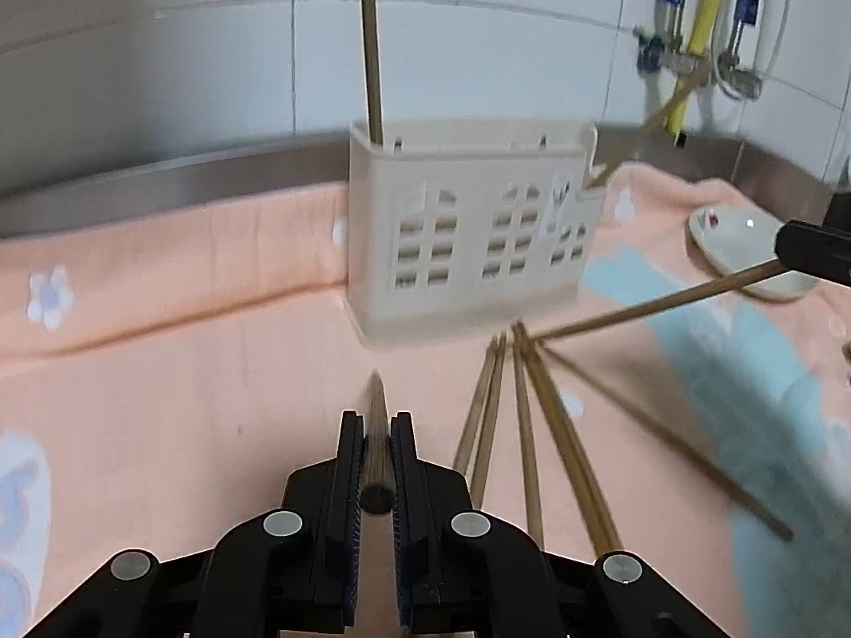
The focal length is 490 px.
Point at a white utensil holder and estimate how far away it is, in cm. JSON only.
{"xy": [472, 217], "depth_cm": 29.9}
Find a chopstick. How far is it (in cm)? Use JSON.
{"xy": [738, 494], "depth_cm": 23.5}
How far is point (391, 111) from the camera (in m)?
0.383
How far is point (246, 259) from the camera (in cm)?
34.9
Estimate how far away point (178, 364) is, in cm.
31.6
